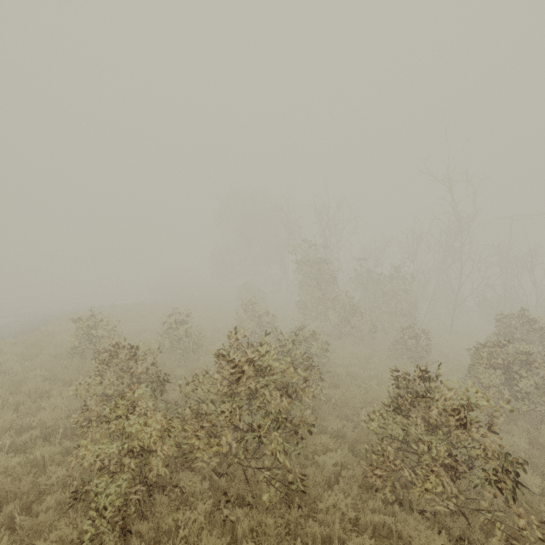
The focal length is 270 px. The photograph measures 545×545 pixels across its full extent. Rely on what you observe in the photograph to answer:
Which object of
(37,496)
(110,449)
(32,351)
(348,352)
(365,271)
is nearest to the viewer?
(110,449)

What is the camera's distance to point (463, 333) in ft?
70.4

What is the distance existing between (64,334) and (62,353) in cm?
319

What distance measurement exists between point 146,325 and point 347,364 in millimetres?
11020

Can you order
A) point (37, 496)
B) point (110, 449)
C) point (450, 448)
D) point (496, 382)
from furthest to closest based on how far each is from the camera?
point (496, 382)
point (37, 496)
point (450, 448)
point (110, 449)

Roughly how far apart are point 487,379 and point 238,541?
8.68 m

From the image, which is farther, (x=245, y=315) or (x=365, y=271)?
(x=365, y=271)

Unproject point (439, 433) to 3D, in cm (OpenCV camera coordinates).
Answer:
(313, 301, 510)

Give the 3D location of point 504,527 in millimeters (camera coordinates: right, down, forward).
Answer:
(4195, 4610, 4926)

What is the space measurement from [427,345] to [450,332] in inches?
393

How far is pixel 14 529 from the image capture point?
14.8 ft

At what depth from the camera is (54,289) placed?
29297 millimetres

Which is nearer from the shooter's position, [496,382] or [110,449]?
[110,449]

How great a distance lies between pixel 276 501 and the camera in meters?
4.99

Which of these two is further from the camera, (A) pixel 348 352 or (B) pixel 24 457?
(A) pixel 348 352

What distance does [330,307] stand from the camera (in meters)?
17.8

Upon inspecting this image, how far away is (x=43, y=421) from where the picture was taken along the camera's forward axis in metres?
6.72

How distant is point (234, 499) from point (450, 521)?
4.20 m

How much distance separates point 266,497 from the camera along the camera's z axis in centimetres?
491

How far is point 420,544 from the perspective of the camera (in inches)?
178
